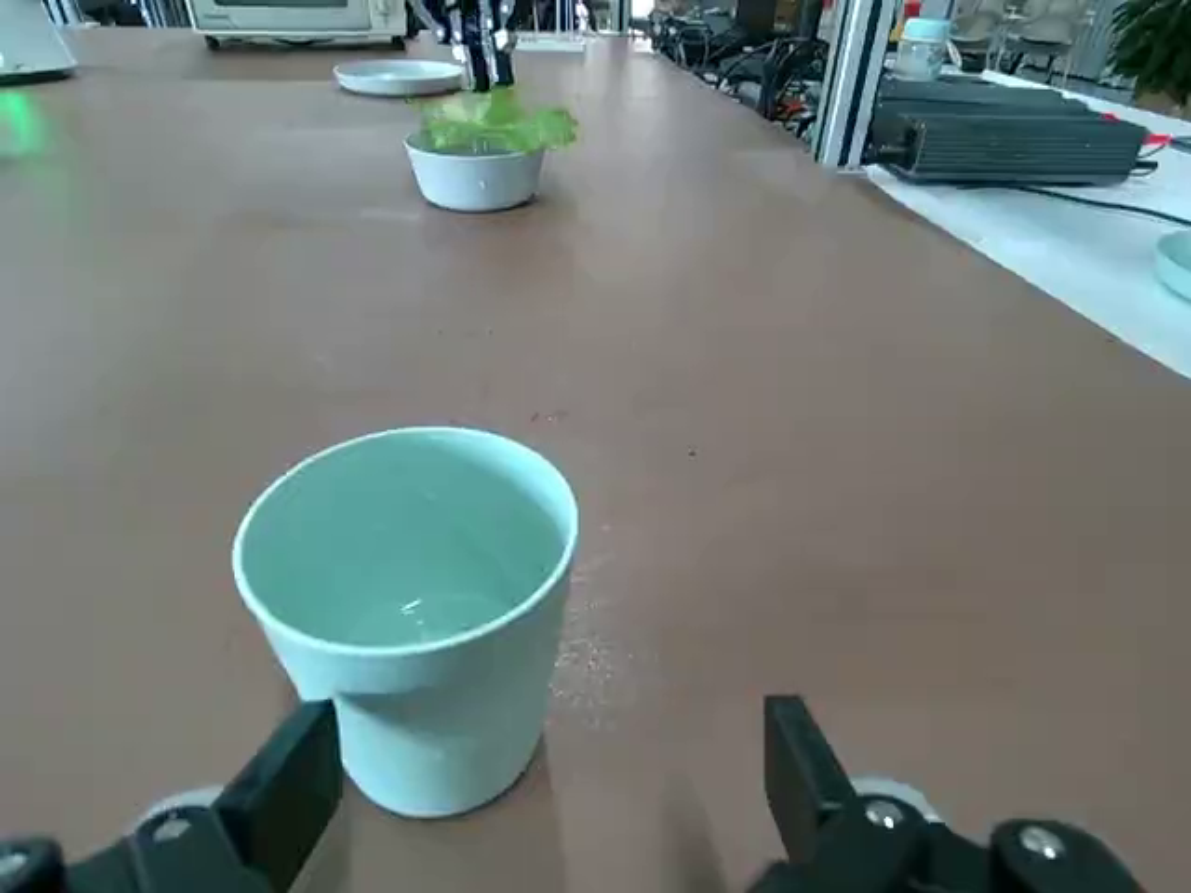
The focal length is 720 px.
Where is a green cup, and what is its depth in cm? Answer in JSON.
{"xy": [401, 577], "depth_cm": 21.8}
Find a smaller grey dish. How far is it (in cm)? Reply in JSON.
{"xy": [475, 185], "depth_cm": 57.5}
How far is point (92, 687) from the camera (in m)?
0.22
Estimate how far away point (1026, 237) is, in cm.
61.5
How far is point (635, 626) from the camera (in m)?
0.25
